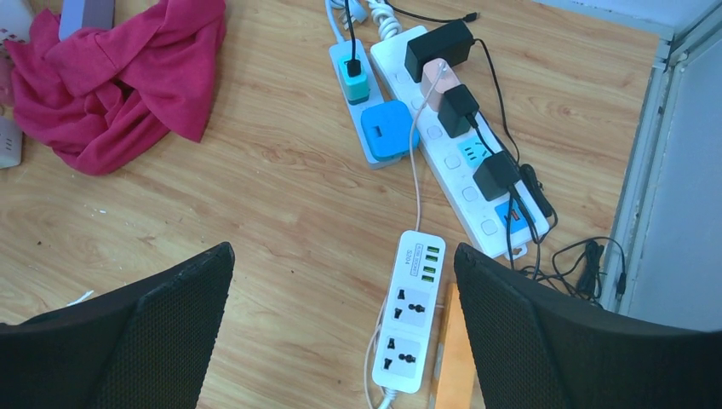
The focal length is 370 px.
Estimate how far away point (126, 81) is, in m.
0.436
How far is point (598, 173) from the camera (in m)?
0.437
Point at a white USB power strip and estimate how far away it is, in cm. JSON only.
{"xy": [397, 374], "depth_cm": 35.7}
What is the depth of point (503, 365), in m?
0.098
